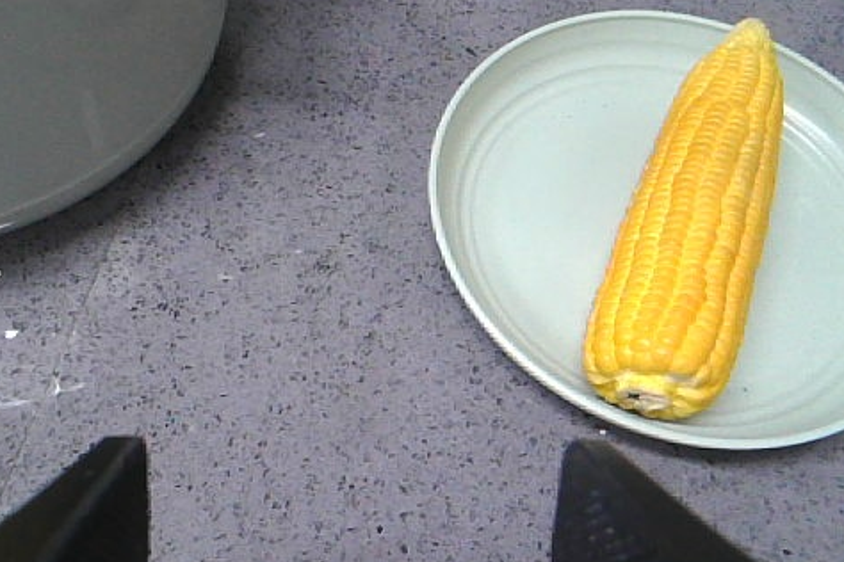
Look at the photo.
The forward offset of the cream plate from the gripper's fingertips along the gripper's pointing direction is 26.8 cm.
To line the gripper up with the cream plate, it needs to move 8.0 cm right.
